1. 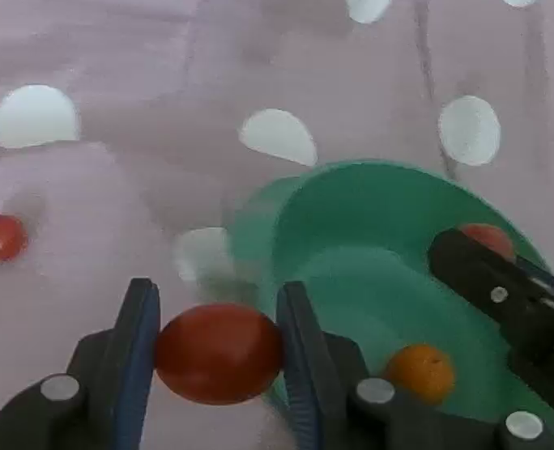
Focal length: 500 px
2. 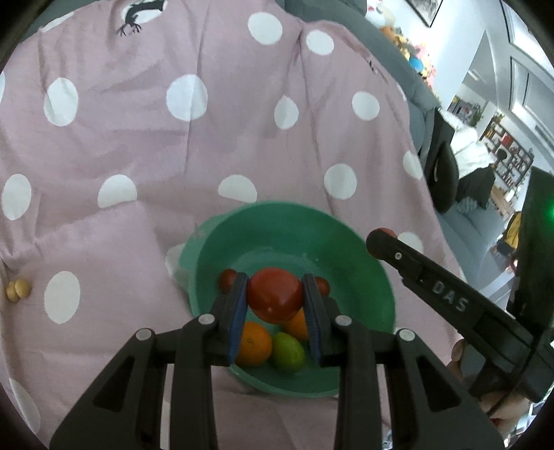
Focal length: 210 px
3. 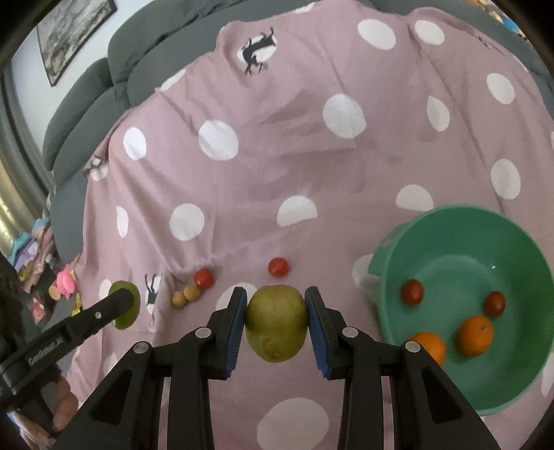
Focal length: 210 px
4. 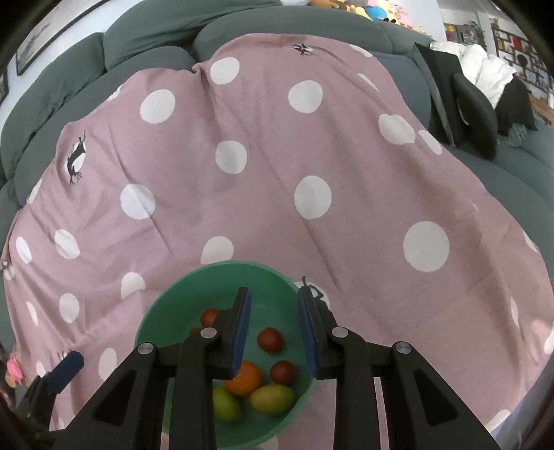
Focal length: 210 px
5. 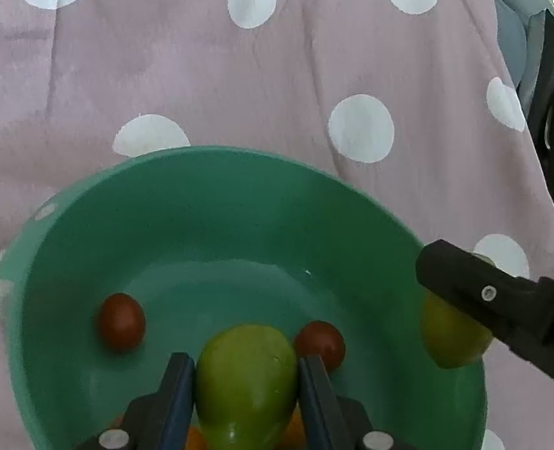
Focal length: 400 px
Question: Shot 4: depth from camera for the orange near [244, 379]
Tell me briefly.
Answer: The camera depth at the orange near [244, 379] is 178 mm.

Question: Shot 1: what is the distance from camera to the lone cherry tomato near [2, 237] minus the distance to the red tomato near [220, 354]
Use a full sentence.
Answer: The depth gap between the red tomato near [220, 354] and the farther lone cherry tomato near [2, 237] is 152 mm.

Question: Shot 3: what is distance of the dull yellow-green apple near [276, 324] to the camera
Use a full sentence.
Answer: The z-distance from the camera to the dull yellow-green apple near [276, 324] is 97 mm.

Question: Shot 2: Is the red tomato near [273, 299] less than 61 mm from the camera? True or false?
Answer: false

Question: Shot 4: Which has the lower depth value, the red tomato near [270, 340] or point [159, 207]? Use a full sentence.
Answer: Looking at the red tomato near [270, 340] and point [159, 207], what sits nearer the lens is the red tomato near [270, 340].

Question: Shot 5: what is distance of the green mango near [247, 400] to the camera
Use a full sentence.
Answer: The green mango near [247, 400] lies at roughly 100 mm from the camera.

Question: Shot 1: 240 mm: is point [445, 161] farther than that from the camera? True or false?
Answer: true

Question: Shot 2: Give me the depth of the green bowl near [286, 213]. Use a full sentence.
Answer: The green bowl near [286, 213] lies at roughly 253 mm from the camera.

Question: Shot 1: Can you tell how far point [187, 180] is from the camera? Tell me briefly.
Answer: The camera depth at point [187, 180] is 322 mm.

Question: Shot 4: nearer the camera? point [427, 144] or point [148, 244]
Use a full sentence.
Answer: Between point [427, 144] and point [148, 244], the one closer to the camera is point [427, 144].

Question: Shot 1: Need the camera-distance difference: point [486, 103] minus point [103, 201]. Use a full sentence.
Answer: Point [486, 103] is farther from the camera than point [103, 201] by 167 mm.

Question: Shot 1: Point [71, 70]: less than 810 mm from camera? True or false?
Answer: true

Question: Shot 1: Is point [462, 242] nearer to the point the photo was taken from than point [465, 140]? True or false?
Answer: true

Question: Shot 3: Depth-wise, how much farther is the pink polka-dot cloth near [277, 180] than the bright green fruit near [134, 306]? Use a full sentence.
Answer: The distance from the camera to the pink polka-dot cloth near [277, 180] minus the distance to the bright green fruit near [134, 306] comes out to 194 mm.

